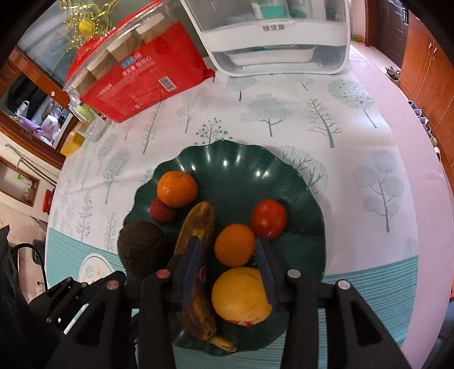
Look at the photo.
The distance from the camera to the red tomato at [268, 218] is 14.9 cm.
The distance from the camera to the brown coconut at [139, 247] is 15.5 cm.
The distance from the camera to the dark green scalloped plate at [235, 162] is 19.1 cm.
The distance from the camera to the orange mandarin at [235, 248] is 13.9 cm.
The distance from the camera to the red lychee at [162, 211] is 18.9 cm.
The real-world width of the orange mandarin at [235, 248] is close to 3.5 cm.
